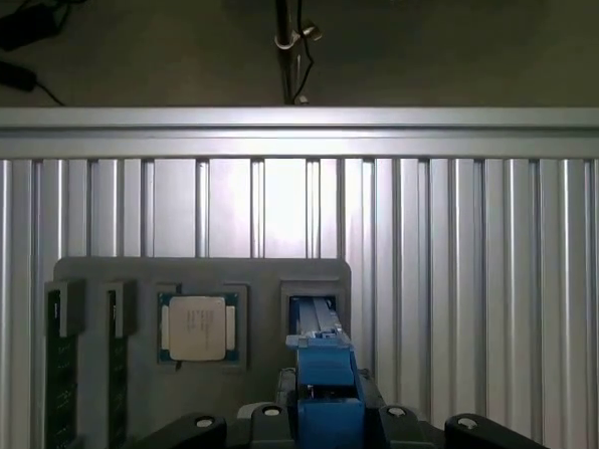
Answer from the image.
> Depth ordering question: the spot at [348, 353] in front of the spot at [231, 307] relative to the camera? True or false?
true
> Depth ordering question: the spot at [52, 433] in front of the spot at [544, 157] relative to the camera? True or false?
true
> Quick one: depth of the spot at [594, 376]? Tell me briefly.
28.1 cm, roughly.
> Give the depth of the spot at [436, 199] relative to the camera. Tell me briefly.
Roughly 28.4 cm from the viewpoint.
